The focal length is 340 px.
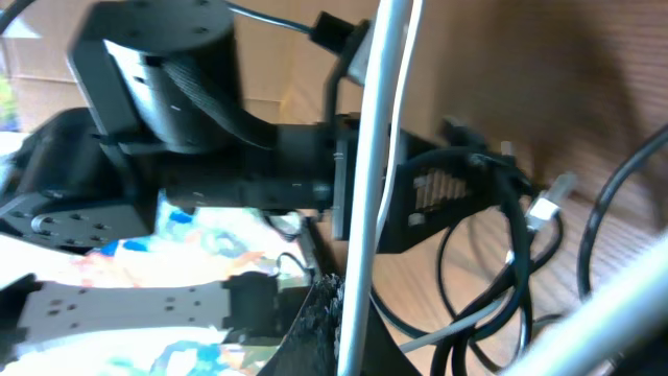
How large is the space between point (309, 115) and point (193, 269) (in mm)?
702

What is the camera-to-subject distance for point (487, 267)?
0.236 m

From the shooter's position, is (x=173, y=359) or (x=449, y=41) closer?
(x=449, y=41)

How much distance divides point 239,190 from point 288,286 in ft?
1.056

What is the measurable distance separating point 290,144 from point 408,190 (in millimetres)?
76

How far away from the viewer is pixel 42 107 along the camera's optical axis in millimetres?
773

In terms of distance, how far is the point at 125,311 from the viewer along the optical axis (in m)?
0.364

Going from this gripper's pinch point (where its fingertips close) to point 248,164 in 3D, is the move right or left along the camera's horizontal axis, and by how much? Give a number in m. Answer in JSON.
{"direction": "left", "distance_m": 0.047}

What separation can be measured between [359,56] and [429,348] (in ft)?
0.818

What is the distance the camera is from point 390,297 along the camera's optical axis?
36.6cm

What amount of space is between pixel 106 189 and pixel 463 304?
0.251 metres

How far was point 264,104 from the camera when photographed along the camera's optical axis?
91.8cm

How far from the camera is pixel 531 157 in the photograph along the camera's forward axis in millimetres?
206

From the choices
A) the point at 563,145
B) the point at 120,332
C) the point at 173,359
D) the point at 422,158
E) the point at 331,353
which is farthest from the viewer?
the point at 173,359

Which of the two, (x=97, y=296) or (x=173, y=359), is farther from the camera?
(x=173, y=359)

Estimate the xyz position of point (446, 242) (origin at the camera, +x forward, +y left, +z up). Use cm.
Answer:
(27.7, -9.4, -4.6)

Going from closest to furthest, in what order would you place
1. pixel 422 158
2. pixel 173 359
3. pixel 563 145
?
pixel 422 158 < pixel 563 145 < pixel 173 359

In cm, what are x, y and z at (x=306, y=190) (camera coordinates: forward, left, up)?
(20.1, 1.5, -0.2)

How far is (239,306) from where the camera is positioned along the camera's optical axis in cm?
42.7

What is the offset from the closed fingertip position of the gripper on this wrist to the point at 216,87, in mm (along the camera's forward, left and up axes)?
(57, 51, 79)

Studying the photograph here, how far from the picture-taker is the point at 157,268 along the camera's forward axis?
3.447ft

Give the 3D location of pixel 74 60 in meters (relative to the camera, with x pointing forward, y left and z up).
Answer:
(0.137, 0.105, 0.052)

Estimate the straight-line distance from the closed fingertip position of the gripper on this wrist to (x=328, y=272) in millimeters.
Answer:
434

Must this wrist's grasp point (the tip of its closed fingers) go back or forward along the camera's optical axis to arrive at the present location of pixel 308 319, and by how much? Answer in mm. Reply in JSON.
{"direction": "back", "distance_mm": 19}

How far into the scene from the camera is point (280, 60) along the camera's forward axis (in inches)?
34.29

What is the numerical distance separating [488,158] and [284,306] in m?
0.359

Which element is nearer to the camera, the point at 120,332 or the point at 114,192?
the point at 114,192
